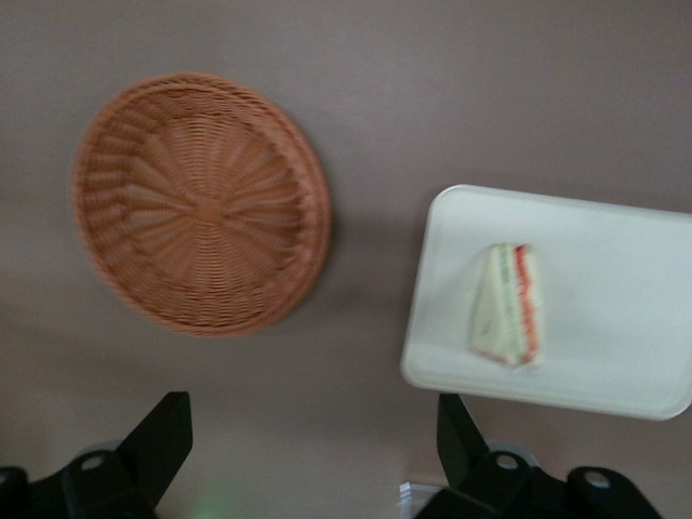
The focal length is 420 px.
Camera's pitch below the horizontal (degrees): 75
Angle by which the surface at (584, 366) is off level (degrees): 1
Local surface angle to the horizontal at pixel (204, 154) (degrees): 2
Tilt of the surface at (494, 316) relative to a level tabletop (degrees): 86
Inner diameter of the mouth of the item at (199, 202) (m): 0.274
